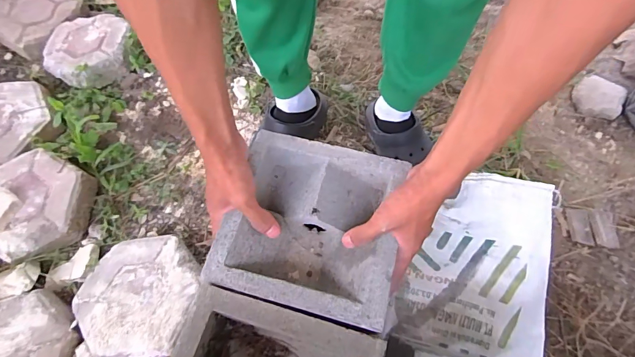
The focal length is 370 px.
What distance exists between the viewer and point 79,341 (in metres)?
0.599

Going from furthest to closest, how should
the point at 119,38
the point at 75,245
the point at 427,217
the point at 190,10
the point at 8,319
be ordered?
the point at 119,38
the point at 75,245
the point at 8,319
the point at 427,217
the point at 190,10

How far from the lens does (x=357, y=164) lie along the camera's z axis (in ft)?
1.512

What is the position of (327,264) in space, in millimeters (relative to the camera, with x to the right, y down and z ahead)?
(11, 103, 446)

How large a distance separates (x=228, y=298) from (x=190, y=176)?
1.476ft

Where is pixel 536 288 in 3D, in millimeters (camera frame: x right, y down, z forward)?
(393, 197, 673)

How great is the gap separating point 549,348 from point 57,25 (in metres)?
1.235

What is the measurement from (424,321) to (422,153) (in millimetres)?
301

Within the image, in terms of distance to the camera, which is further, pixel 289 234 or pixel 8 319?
pixel 8 319

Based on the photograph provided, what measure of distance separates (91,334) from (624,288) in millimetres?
932

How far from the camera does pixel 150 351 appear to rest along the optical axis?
23.24 inches

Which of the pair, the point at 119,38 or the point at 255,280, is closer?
the point at 255,280

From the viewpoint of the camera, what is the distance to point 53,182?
704 mm

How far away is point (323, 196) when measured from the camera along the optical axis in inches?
17.59

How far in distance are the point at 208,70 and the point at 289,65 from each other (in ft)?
1.009

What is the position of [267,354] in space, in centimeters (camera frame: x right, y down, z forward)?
(-5.3, 18.7, 39.9)

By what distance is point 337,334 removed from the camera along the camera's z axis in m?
0.376

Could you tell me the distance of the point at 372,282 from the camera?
39.7cm

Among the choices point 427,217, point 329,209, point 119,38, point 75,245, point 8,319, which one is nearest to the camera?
point 427,217

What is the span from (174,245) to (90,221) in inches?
7.81

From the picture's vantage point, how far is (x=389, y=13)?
575 millimetres

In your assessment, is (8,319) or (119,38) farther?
(119,38)

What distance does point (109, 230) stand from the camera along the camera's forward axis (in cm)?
69.5
